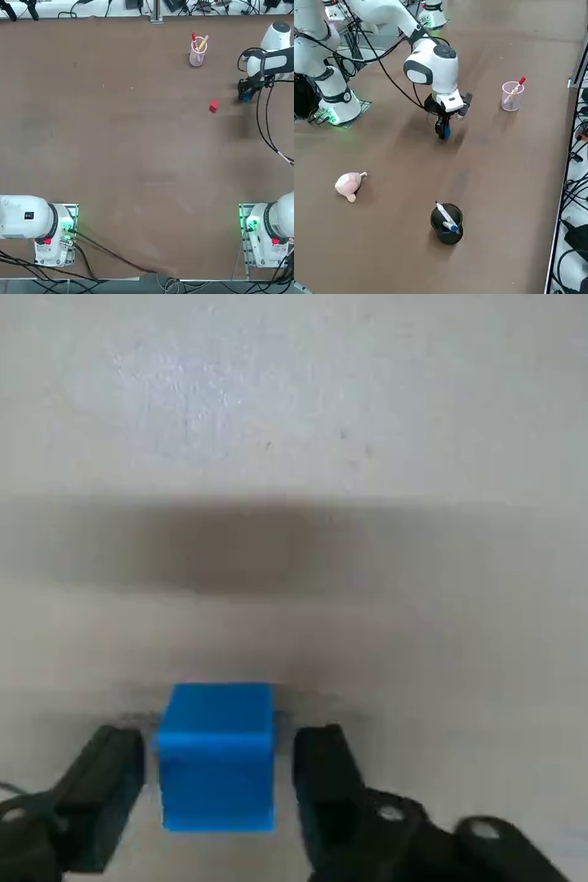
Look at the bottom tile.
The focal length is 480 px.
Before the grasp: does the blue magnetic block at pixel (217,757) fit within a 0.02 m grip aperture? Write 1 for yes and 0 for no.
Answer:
0
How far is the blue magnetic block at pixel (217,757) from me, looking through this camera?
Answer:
Approximately 0.140 m.
